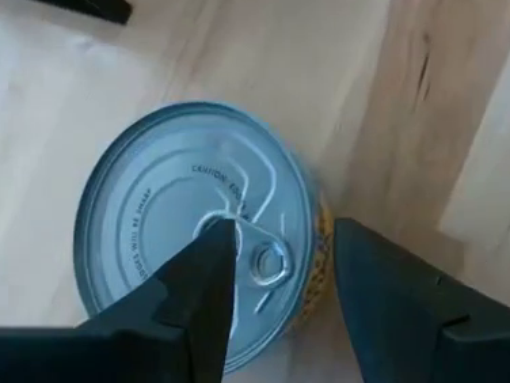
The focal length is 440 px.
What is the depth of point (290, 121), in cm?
16.4
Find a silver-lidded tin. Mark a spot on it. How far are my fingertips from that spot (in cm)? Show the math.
Where the fingertips would meet: at (290, 241), depth ≈ 11.0 cm
Silver-lidded tin: at (197, 167), depth ≈ 14.1 cm
Forward = object depth - fingertip depth = 14.1 - 11.0 = 3.1 cm
Right of the fingertips ≈ -2.7 cm
Down from the fingertips ≈ -1.8 cm
Total distance = sqrt(forward^2 + right^2 + down^2) = sqrt(3.1^2 + (-2.7)^2 + (-1.8)^2) = 4.5 cm
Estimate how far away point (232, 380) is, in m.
0.153
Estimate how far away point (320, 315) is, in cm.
14.5
